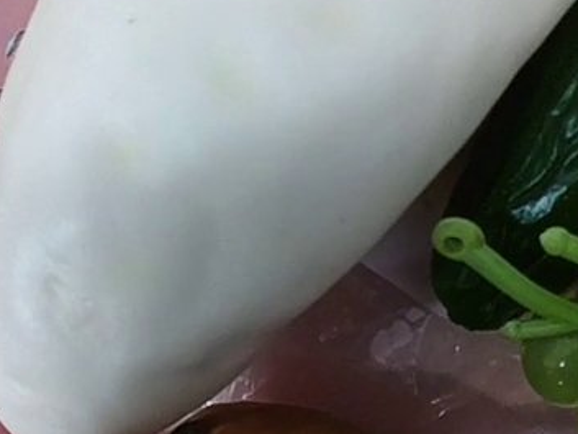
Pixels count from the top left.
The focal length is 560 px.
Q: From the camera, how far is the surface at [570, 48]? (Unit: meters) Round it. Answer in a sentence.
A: The distance between the lens and the surface at [570, 48] is 0.07 meters.
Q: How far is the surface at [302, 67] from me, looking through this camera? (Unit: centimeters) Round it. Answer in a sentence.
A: The depth of the surface at [302, 67] is 6 centimeters.
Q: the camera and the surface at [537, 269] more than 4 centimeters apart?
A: yes
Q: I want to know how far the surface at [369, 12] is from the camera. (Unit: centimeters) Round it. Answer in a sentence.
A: From the lens, the surface at [369, 12] is about 6 centimeters away.
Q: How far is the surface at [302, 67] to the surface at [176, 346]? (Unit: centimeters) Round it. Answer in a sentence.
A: Taking depth into account, the surface at [302, 67] and the surface at [176, 346] are 4 centimeters apart.
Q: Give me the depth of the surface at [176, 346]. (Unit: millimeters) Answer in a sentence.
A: The surface at [176, 346] lies at roughly 71 millimeters from the camera.
